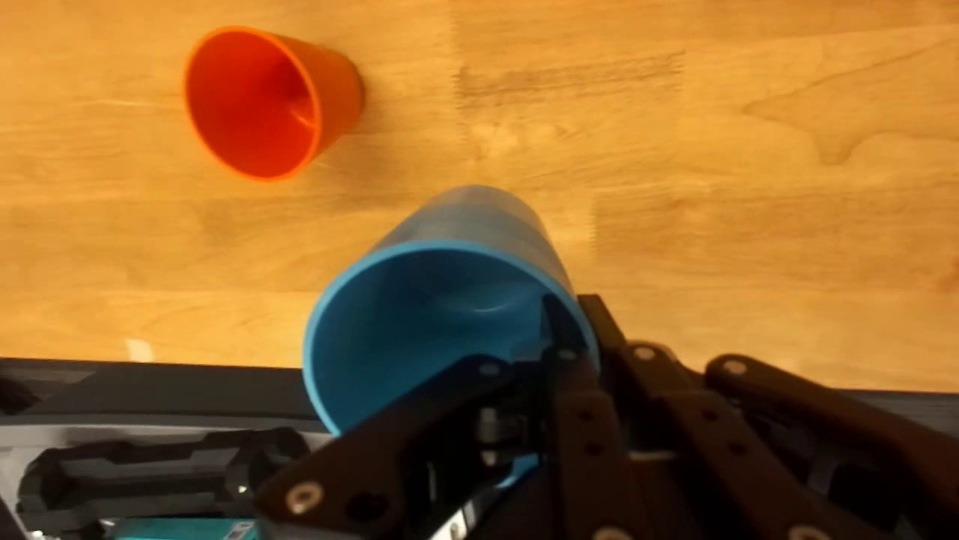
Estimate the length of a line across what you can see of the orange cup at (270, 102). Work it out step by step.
Actual span ≈ 8.0 cm
Endpoints: (251, 179), (287, 38)
Span in the image = sqrt((287 - 251)^2 + (179 - 38)^2) = 146 px
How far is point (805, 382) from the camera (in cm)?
11.6
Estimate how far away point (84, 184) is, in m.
0.435
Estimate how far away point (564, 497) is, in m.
0.075
